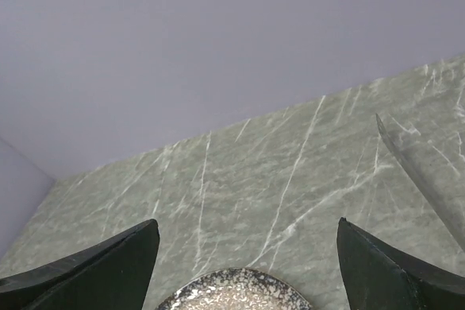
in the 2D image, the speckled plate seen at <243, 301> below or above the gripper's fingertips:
below
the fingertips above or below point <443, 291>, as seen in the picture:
above
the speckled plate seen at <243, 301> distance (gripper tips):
9 inches
